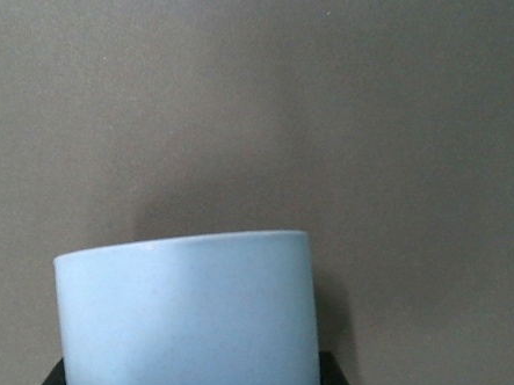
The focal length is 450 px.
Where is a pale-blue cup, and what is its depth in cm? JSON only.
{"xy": [189, 332], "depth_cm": 9.8}
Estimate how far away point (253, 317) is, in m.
0.102
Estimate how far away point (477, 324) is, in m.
0.175
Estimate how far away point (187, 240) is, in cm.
9.9
